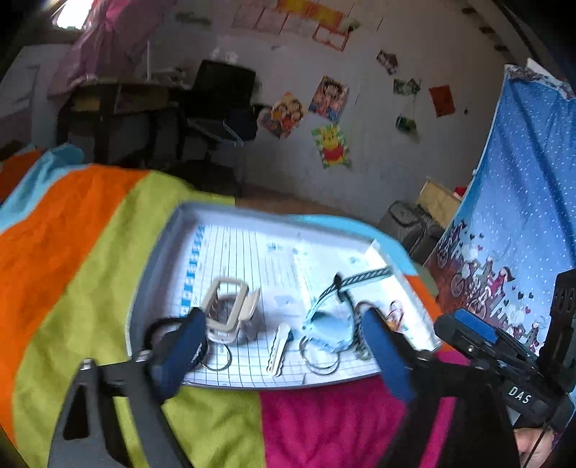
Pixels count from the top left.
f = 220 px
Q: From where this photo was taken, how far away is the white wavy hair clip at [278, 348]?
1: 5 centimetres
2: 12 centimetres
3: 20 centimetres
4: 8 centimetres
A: 3
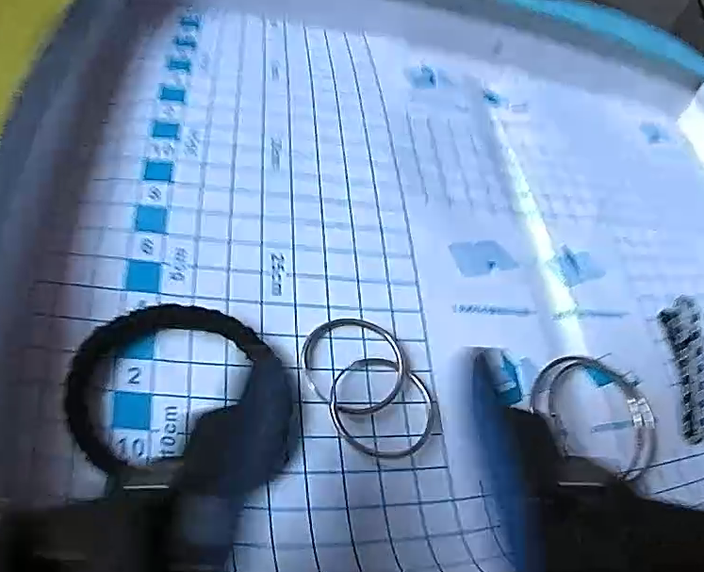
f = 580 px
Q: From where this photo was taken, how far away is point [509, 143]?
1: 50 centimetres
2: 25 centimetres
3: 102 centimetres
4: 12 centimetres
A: 2
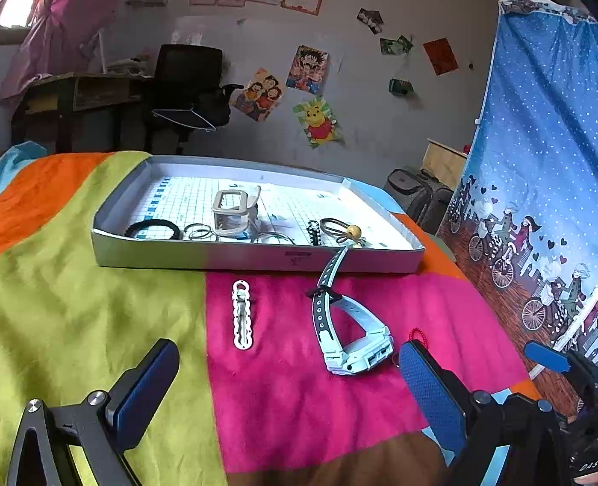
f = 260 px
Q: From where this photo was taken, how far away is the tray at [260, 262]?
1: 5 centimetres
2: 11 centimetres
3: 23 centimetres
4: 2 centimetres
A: 3
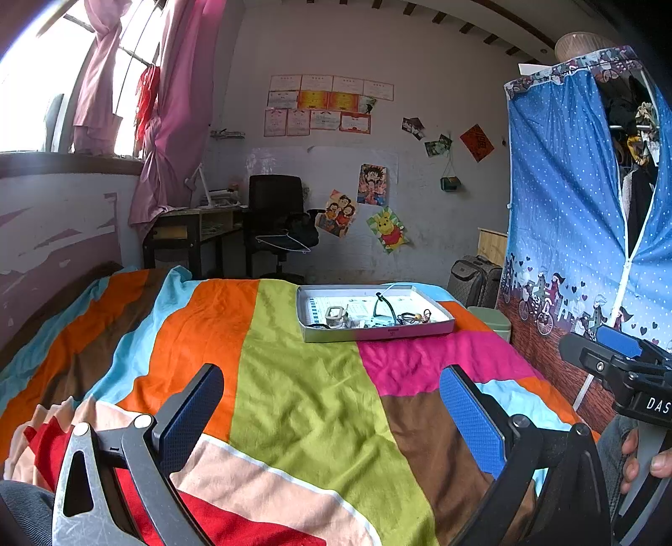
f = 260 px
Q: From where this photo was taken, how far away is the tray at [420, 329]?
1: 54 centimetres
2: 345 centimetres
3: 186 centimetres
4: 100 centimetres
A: 1
